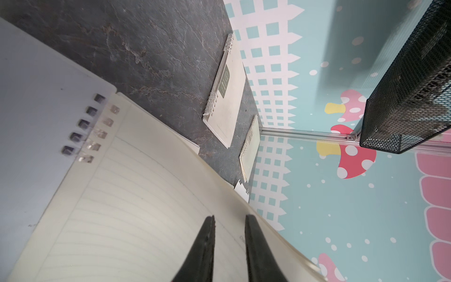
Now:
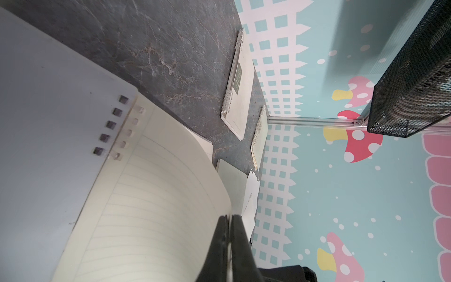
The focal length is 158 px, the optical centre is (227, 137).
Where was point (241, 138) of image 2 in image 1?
[228, 146]
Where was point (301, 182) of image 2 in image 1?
[293, 197]
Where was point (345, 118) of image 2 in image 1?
[338, 133]
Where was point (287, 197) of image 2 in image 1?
[278, 213]
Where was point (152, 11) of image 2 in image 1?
out of view
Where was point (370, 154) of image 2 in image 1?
[363, 170]
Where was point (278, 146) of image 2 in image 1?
[270, 158]
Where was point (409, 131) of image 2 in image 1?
[402, 147]
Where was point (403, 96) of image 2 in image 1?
[395, 109]
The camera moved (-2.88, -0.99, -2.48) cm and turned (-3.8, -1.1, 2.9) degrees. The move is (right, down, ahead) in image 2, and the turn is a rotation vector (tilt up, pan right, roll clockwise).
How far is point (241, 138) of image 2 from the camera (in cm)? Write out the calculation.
Match in image 1: (228, 146)
Lens distortion: small
Without the rotation = (228, 146) rotated by (3.8, 1.1, -2.9) degrees = (231, 135)
Disparity in x = 231 − 241 = -10 px
Pixels from centre = 231 − 227 = 4 px
Depth = (focal length × move right − pixels from centre × move ahead) / disparity = (158 × (-2.88) − 4 × (-2.48)) / (-10) = (-455.04 − (-9.92)) / (-10) = -445.12 / (-10) = 44.5 cm
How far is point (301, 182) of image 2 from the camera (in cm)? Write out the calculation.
Match in image 1: (293, 197)
Lens distortion: small
Without the rotation = (293, 197) rotated by (3.8, 1.1, -2.9) degrees = (298, 182)
Disparity in x = 298 − 301 = -3 px, too small to triangulate
Depth ≈ 76.1 cm
